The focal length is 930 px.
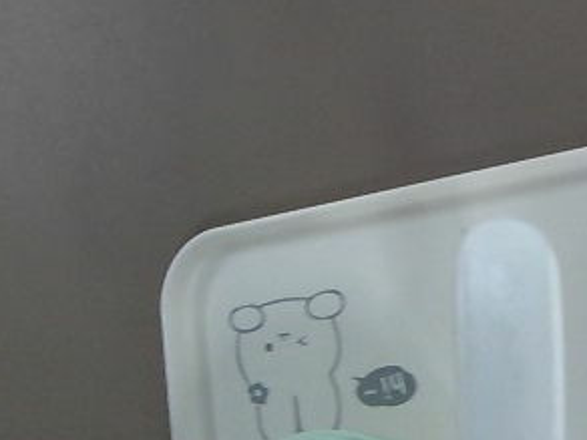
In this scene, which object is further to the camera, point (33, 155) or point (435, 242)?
point (33, 155)

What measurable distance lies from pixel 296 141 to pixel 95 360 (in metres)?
0.15

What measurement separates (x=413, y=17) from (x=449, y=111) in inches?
1.86

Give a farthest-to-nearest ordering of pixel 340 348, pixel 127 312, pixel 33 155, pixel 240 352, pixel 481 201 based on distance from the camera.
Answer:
pixel 33 155
pixel 127 312
pixel 240 352
pixel 340 348
pixel 481 201

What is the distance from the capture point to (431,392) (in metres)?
0.39

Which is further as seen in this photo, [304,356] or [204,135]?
[204,135]

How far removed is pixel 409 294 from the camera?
395 millimetres

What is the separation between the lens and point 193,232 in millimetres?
459

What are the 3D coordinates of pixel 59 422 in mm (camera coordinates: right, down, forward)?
(-114, 99, 495)

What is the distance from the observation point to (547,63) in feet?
1.21

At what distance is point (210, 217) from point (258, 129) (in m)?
0.05

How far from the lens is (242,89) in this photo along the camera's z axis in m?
0.45

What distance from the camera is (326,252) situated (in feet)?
1.37

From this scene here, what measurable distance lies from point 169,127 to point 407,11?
0.449 ft

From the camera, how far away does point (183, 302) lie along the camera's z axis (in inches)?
17.82

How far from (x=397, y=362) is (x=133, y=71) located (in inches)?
8.08

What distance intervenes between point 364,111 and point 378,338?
0.10 m

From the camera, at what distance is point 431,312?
0.39 metres

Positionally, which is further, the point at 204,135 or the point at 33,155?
the point at 33,155

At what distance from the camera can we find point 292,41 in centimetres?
43.6

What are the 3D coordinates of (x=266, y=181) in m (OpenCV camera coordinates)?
(-0.012, -0.018, 0.439)

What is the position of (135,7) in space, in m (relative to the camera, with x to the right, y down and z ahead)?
(-0.081, -0.110, 0.488)

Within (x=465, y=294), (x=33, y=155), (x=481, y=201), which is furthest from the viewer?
(x=33, y=155)
